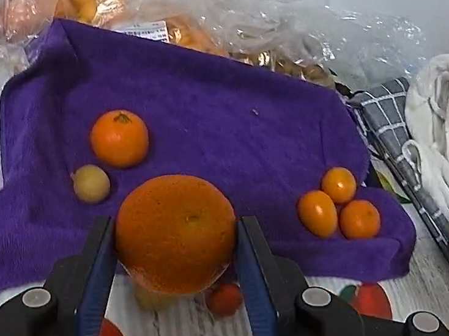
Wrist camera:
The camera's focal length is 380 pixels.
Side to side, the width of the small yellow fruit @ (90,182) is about 24 mm.
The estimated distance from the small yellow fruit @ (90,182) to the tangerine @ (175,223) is 141 mm.
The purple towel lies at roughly 368 mm from the camera.
